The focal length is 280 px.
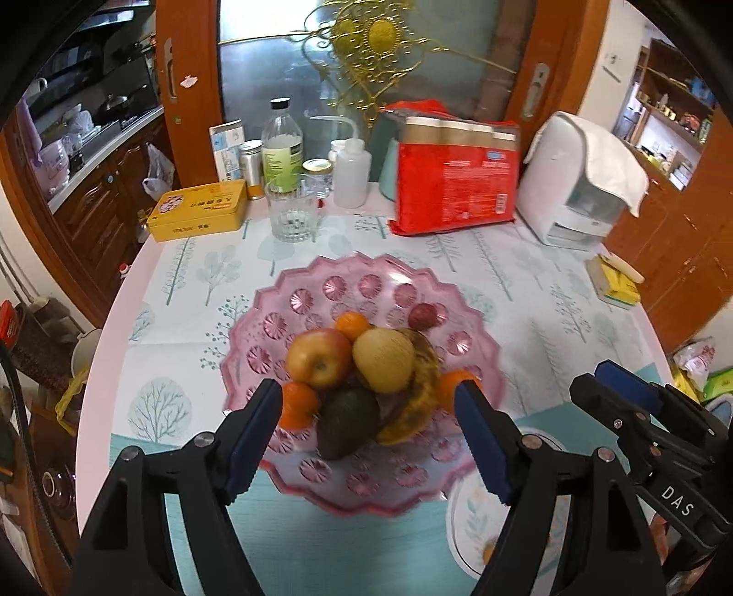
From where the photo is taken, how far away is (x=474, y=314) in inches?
11.81

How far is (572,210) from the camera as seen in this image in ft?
1.406

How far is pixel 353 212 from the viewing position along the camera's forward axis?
0.499 meters

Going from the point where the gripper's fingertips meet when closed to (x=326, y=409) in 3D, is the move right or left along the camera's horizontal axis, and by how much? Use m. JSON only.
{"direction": "left", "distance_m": 0.033}

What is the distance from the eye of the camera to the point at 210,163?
0.483 m

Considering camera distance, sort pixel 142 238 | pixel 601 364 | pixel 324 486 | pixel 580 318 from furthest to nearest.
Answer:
pixel 142 238 > pixel 580 318 > pixel 324 486 > pixel 601 364

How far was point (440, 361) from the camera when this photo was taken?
294 mm

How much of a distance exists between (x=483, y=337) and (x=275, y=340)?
22.6cm

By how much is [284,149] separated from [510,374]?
49.3 centimetres

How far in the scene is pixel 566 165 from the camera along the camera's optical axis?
1.260ft

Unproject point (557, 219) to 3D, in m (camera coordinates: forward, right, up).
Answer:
(0.455, 0.394, 0.186)

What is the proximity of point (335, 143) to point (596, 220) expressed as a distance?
57.9cm

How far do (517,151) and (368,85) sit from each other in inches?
12.67

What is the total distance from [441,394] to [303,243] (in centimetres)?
31.5

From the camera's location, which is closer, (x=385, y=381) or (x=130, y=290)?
(x=385, y=381)

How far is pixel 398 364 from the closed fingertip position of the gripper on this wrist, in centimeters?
13.0

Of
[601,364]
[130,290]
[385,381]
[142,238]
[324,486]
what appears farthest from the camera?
[142,238]

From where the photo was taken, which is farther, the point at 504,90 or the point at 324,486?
the point at 504,90

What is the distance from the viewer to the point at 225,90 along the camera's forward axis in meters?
0.374

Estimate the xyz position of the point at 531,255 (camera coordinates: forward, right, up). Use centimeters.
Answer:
(49.7, 34.0, 11.4)

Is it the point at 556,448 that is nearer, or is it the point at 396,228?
the point at 556,448

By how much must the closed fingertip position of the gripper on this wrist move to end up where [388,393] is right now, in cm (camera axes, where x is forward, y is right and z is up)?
(13.6, 2.4, -4.6)

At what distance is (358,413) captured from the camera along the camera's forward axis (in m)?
0.238

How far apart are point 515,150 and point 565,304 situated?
1.029 ft

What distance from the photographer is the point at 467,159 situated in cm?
39.9

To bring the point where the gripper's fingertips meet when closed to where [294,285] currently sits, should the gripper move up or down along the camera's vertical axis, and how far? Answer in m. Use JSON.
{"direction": "up", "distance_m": 0.063}

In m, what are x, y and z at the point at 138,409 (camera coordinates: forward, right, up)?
(0.249, -0.280, -0.123)
